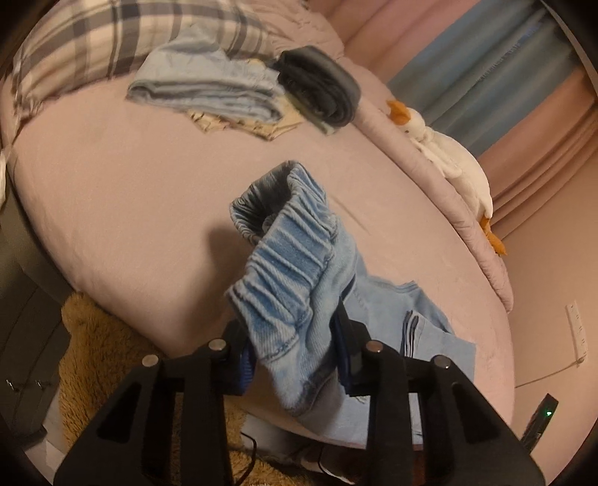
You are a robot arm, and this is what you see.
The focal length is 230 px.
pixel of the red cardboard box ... Red cardboard box not found.
foreground pick, pixel (428, 108) vs pixel (357, 359) ... pixel (357, 359)
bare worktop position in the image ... Can't see any bare worktop.
depth reading for the ribbed elastic waistband (cm) ... 9.2
farther item, pixel (398, 178) vs pixel (174, 310) ... pixel (398, 178)
